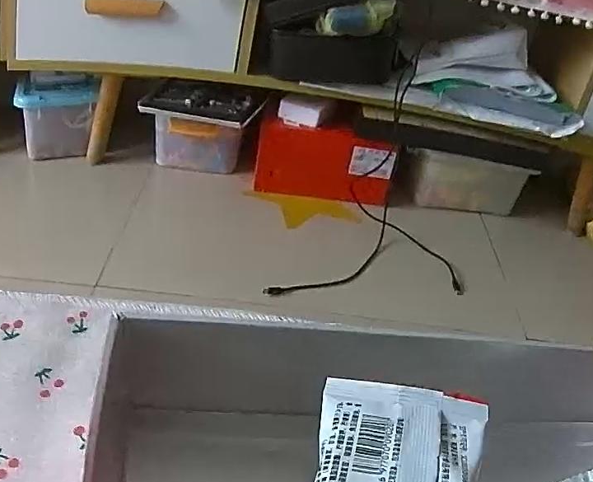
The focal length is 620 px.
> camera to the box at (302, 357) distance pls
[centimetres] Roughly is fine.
Around 21 cm.
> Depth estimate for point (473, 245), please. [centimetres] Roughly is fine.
It's roughly 98 cm from the lens.
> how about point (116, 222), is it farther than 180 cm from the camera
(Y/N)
N
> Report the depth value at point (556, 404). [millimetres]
237 mm.
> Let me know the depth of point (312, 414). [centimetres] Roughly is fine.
The camera is 22 cm from point (312, 414).
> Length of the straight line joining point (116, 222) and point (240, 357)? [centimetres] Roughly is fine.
About 74 cm.
